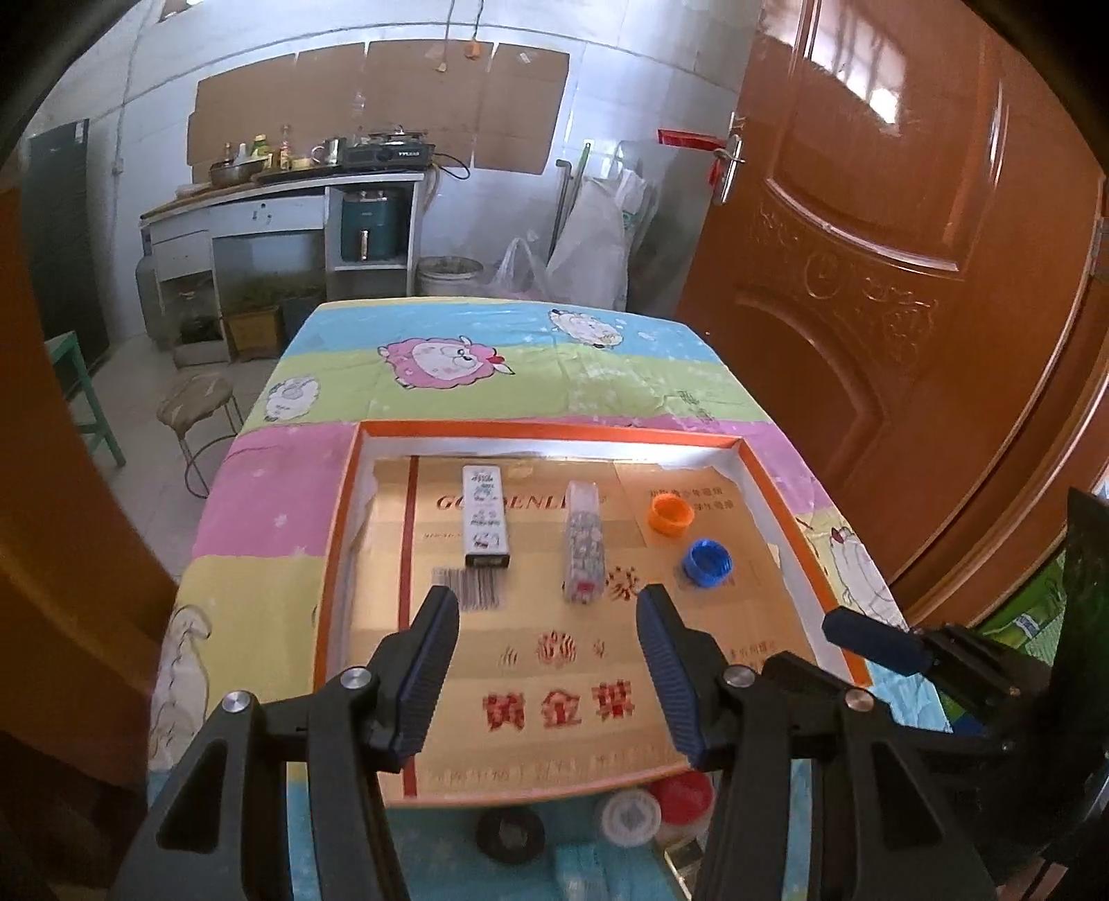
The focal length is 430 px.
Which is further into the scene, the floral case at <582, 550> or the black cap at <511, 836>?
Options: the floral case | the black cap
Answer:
the floral case
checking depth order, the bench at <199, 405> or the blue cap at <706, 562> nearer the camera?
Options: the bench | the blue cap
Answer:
the blue cap
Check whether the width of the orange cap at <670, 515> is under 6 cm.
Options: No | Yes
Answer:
Yes
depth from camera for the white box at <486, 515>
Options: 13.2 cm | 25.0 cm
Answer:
25.0 cm
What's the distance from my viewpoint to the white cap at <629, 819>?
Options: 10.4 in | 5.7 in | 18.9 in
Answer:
5.7 in
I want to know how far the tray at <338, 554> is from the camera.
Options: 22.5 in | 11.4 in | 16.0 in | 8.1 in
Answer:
8.1 in
